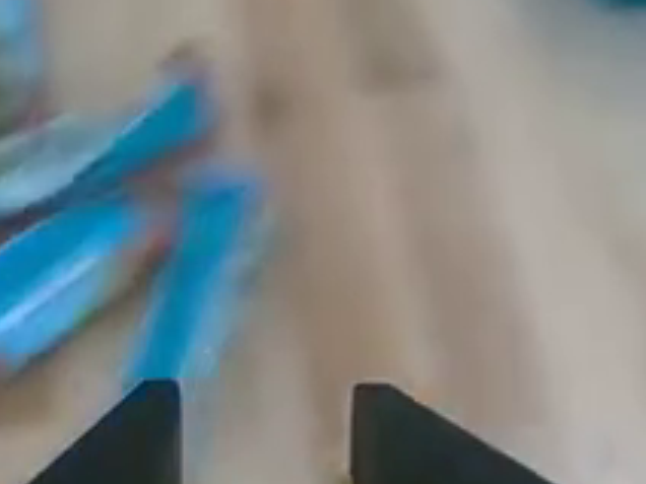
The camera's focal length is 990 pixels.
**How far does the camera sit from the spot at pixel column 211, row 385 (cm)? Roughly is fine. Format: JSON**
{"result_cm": 36}

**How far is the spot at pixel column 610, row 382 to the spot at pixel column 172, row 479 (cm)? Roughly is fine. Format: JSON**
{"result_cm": 30}

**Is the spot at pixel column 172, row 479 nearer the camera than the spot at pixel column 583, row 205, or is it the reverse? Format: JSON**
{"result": "spot at pixel column 172, row 479"}

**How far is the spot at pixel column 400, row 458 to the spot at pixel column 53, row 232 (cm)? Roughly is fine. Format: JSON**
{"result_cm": 29}

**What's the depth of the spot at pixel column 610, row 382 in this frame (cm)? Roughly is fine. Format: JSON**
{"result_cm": 36}

